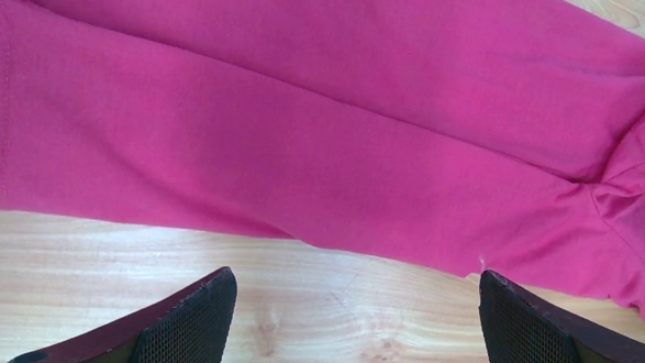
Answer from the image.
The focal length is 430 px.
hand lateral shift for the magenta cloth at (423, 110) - 4.4 centimetres to the right
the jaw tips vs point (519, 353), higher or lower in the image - higher
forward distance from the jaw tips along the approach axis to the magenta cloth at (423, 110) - 16.4 centimetres
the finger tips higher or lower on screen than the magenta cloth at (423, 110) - lower
